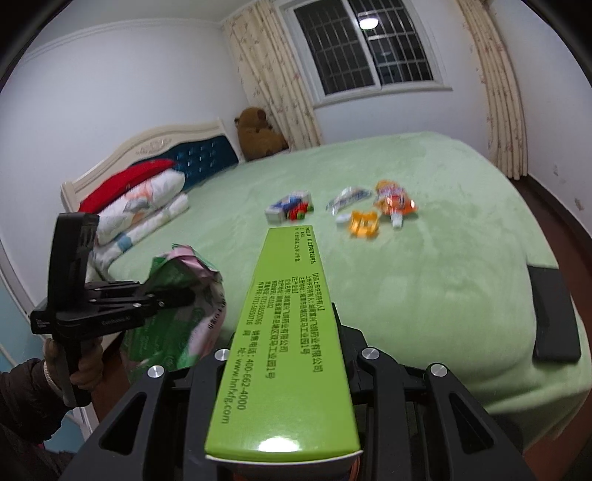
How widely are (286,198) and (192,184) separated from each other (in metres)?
1.560

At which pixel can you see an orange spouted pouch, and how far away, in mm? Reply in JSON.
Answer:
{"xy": [394, 198], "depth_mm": 368}

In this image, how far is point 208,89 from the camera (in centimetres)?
183.9

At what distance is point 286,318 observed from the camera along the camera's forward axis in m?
0.086

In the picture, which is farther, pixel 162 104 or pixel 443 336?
pixel 162 104

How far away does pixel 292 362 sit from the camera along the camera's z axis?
0.066m

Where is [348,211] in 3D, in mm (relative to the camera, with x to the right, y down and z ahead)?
(106, -94, 460)

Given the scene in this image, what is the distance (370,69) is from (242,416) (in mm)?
2837

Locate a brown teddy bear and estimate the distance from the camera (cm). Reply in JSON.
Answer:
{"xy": [259, 133], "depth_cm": 226.0}

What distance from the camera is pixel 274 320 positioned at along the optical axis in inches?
3.35

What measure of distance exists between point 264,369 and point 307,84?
2.762 meters

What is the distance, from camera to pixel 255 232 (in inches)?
20.88

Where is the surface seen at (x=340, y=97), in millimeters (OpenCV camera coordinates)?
(468, -1718, 1994)

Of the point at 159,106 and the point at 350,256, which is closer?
the point at 350,256

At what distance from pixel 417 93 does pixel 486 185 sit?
201.1 cm

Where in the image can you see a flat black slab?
(555, 315)

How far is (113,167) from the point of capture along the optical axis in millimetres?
1222

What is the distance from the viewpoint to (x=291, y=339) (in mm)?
75

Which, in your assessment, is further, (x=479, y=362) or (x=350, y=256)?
(x=350, y=256)

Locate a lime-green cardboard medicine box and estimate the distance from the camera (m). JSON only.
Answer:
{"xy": [289, 333], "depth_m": 0.078}

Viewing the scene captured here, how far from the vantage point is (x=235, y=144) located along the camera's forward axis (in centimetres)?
225.8
